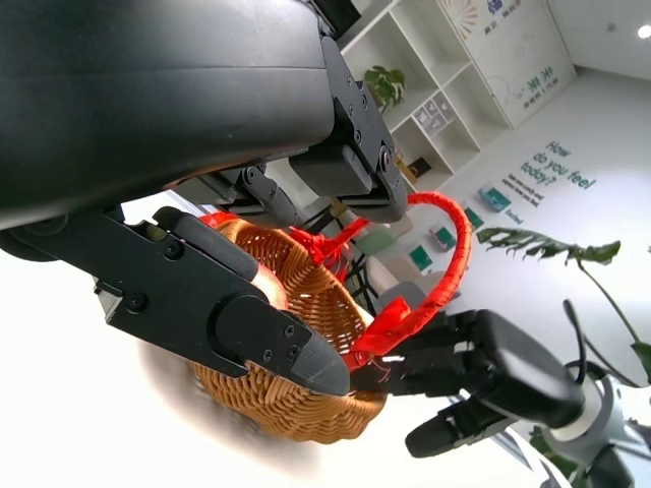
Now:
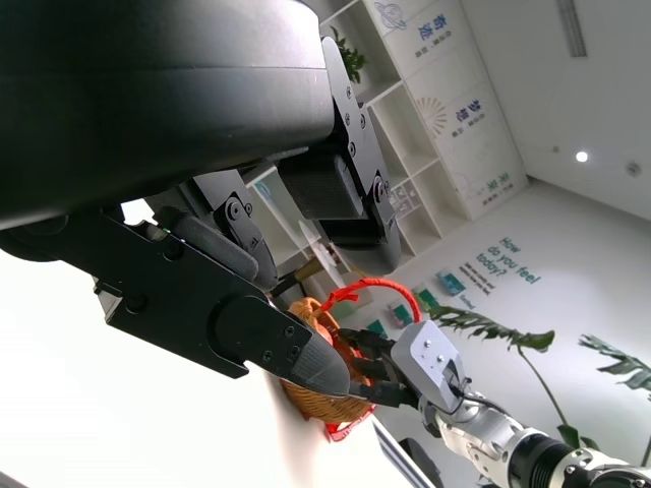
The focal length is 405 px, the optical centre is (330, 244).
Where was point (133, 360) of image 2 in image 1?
[139, 419]
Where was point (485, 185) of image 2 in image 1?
[526, 85]
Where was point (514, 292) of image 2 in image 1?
[565, 200]
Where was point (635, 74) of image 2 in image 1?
out of view
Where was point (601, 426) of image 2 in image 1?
out of view
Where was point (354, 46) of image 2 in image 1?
out of view
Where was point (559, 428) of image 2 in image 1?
[633, 346]
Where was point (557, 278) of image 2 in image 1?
[616, 179]
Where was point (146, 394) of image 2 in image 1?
[163, 466]
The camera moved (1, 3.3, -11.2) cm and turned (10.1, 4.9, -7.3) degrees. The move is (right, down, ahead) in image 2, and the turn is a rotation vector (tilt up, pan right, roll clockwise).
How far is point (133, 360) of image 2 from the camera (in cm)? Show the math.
Match in image 1: (139, 419)
Lens distortion: small
Corrected for the turn = (139, 419) rotated by (-10.1, -4.9, 7.3) degrees = (44, 490)
Parallax in y = 490 - 360 = 130 px
Pixels from centre = 490 - 244 = 246 px
Depth = (focal length * move down - pixels from centre * move ahead) / parallax = (405 * 3.3 - 246 * (-11.2)) / 130 = (1336.5 - (-2755.2)) / 130 = 4091.7 / 130 = 31.5 cm
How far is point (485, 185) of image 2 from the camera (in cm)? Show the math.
Match in image 1: (526, 85)
Lens distortion: small
Corrected for the turn = (526, 85) rotated by (-10.1, -4.9, 7.3) degrees = (490, 188)
Parallax in x = 490 - 485 = 5 px, too small to triangulate
Depth: about 396.5 cm
